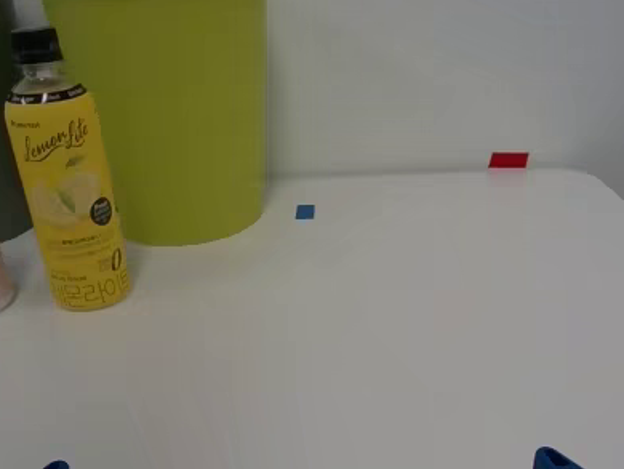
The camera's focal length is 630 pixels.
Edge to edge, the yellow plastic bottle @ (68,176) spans 62mm.
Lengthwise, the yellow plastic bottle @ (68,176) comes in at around 204mm.
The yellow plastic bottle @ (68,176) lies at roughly 444mm from the camera.
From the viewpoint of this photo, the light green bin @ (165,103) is 521mm away.
